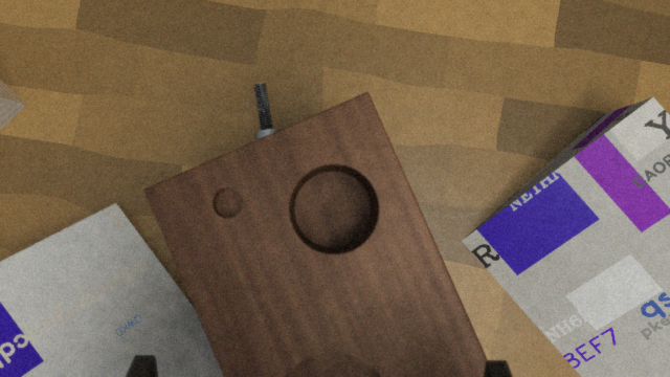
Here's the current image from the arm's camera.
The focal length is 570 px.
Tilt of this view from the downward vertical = 2°
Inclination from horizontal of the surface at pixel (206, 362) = 44°
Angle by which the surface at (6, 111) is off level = 90°
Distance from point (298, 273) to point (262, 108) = 9.2 cm
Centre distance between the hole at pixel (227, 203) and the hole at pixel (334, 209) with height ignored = 2.5 cm
